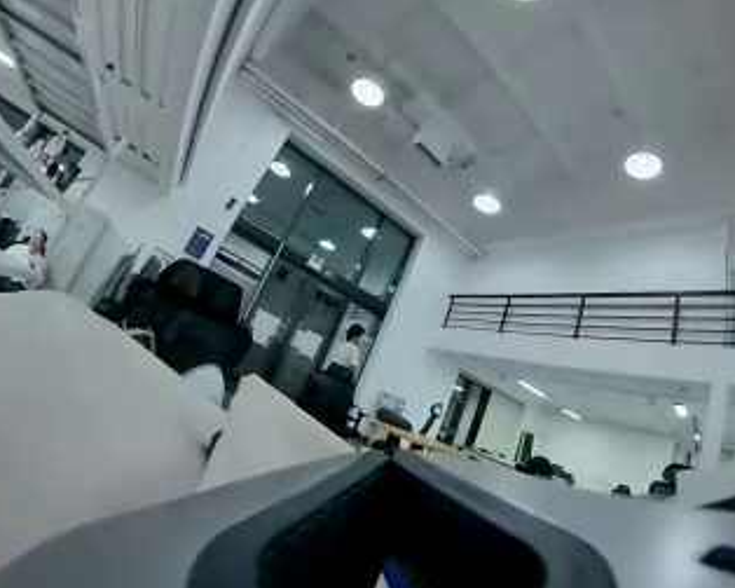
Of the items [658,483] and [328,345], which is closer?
[658,483]

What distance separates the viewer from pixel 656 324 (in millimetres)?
3955

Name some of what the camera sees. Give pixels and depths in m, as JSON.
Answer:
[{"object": "railed mezzanine", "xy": [616, 317], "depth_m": 4.462}]

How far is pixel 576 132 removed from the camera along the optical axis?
4.539 metres

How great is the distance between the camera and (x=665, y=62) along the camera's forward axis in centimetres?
299.8

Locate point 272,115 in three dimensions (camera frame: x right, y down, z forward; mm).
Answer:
(-1662, -3063, 5573)

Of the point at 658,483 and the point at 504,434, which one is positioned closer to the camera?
the point at 658,483

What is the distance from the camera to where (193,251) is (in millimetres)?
4964

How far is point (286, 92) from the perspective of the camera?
533.5 centimetres

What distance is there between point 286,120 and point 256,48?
133.1cm

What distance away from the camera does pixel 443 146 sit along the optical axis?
5305 millimetres

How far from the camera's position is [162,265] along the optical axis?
465.7 centimetres

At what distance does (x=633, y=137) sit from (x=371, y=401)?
6.129 metres

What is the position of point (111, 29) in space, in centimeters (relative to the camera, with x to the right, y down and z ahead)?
(-220.5, -220.8, 215.9)

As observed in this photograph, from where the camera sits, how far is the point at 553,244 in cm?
608.4

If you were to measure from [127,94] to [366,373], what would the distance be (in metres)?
5.441

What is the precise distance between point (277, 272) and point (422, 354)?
125.38 inches

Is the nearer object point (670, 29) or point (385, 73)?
point (670, 29)
